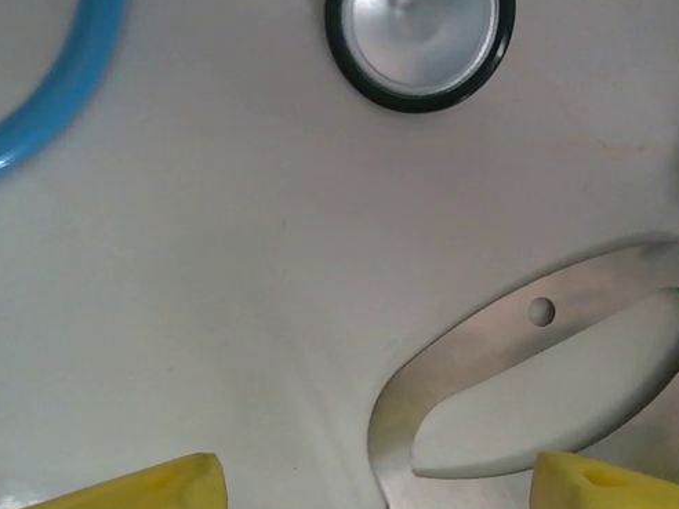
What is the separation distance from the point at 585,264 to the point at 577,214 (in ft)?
0.049

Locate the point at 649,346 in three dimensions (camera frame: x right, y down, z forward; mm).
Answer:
(97, 29, 162)

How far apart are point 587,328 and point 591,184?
0.142ft

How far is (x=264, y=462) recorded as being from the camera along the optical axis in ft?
0.448

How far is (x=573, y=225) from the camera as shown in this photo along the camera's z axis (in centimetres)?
15.7

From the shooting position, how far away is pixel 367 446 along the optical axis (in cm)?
14.2

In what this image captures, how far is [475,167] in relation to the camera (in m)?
0.151

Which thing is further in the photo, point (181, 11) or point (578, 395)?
point (578, 395)

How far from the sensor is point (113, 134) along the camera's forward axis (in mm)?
131

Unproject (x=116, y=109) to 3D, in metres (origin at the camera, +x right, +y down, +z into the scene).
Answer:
(-0.052, -0.034, 0.131)

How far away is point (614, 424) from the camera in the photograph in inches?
6.26

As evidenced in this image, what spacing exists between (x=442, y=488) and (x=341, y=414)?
3.7cm

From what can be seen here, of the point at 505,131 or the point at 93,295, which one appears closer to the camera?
the point at 93,295

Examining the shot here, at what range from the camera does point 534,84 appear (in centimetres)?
15.5

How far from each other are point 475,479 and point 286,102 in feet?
0.376

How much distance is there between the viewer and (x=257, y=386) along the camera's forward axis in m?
0.137

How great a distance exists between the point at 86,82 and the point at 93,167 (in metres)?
0.019

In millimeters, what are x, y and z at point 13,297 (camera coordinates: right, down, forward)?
(-74, 10, 126)

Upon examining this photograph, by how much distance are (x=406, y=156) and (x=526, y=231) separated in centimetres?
4.1

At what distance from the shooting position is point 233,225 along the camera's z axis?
13.6 cm

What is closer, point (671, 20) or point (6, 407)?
point (6, 407)
